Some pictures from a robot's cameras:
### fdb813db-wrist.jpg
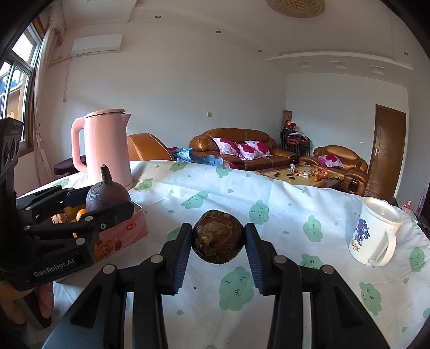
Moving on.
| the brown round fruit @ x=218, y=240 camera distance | 10.4 centimetres. |
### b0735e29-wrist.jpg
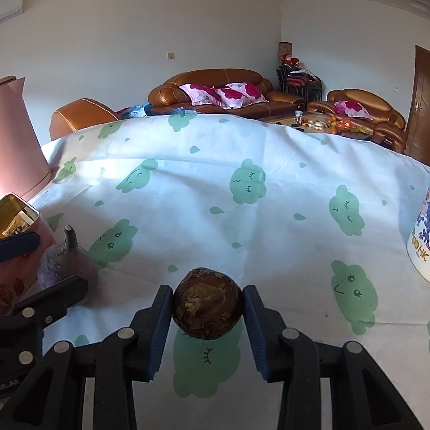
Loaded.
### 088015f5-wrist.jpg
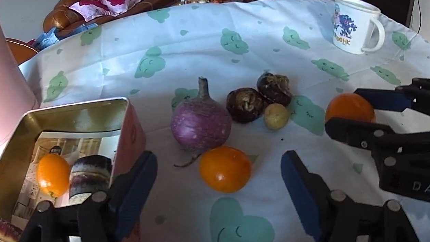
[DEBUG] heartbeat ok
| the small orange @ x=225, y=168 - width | 3.9 centimetres. |
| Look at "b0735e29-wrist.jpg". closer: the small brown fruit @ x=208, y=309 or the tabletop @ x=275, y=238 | The small brown fruit. |
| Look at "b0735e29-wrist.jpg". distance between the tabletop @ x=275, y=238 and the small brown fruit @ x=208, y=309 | 11.0 centimetres. |
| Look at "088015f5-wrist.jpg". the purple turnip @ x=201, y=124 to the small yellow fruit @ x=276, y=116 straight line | 7.3 centimetres. |
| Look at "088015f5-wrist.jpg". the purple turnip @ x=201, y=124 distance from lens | 16.1 centimetres. |
